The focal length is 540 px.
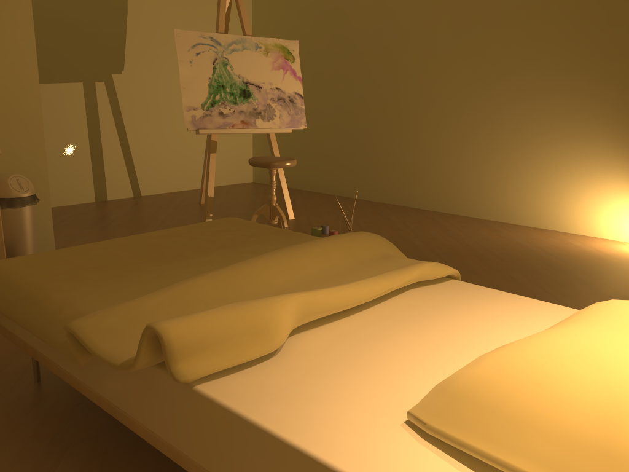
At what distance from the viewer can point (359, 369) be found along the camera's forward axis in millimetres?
1205

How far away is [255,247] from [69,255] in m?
0.64

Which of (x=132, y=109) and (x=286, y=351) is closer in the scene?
(x=286, y=351)

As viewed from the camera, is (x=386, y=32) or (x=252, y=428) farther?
(x=386, y=32)

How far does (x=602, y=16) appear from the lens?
3.88 meters

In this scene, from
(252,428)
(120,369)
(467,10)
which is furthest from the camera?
(467,10)

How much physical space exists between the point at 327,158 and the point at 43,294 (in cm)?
443

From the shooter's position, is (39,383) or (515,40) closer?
(39,383)

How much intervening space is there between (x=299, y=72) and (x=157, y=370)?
3.68 meters

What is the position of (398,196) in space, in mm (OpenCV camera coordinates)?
(808, -382, 5252)

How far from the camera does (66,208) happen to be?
4.79 metres

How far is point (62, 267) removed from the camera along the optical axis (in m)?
1.74

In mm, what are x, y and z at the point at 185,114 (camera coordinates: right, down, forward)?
(-933, -884, 3948)

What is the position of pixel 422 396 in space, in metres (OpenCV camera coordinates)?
(0.22, 0.32, 1.10)

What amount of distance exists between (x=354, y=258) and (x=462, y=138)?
3.20 m

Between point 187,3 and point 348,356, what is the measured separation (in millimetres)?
5132

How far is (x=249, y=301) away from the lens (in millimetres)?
1236

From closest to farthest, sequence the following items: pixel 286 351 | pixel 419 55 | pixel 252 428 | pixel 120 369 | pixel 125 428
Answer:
pixel 252 428 → pixel 120 369 → pixel 286 351 → pixel 125 428 → pixel 419 55

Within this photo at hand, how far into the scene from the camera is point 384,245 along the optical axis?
6.75 ft

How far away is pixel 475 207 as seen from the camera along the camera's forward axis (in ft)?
15.6

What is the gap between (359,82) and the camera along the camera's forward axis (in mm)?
5329

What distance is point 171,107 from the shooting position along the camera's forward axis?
218 inches

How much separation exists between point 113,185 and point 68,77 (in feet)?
3.42
